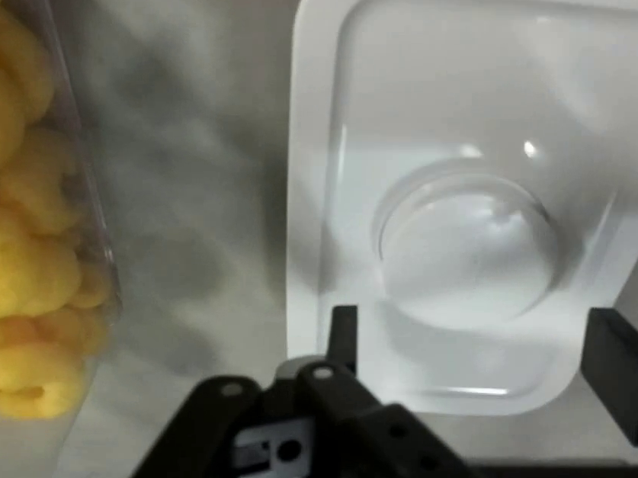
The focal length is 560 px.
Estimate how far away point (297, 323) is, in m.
0.227
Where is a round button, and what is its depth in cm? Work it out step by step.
Pixel: (467, 245)
Edge pixels: (381, 259), (556, 242)
Size in the image = sqrt((556 - 381)^2 + (259 - 242)^2) = 176 px
Actual size: about 6.4 cm
Depth = focal length * actual size / size in the image = 560 * 6.4 / 176 = 20.4 cm
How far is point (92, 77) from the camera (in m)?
0.166
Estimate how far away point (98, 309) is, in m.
0.214
